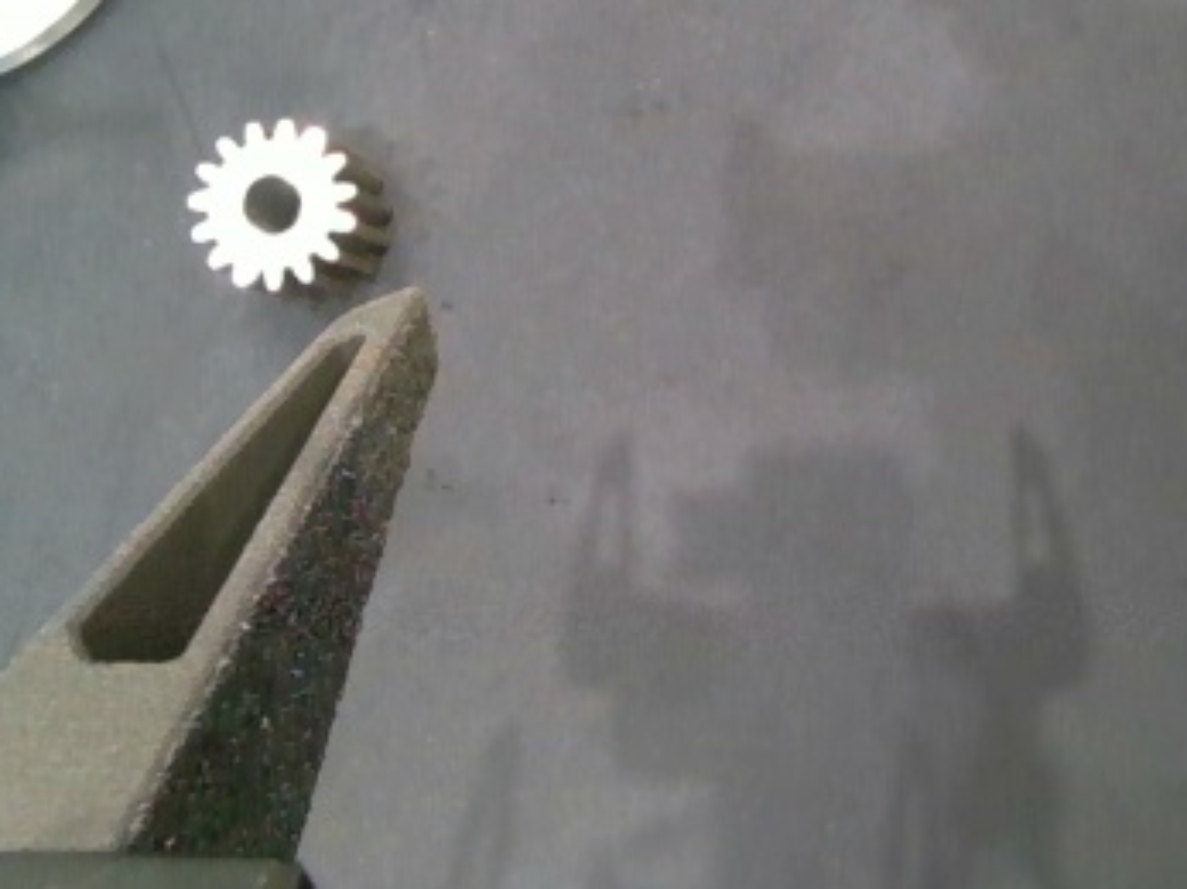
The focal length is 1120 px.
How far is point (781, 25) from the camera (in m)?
0.295
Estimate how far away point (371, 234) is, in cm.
28.2
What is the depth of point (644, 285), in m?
0.293
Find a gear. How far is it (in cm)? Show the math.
Pixel: (289, 200)
Endpoints: (200, 212), (381, 195)
Size in the image = sqrt((381 - 200)^2 + (212 - 195)^2) = 182 px
True size ≈ 4.3 cm
Distance = focal length * true size / size in the image = 1120 * 4.3 / 182 = 26.5 cm
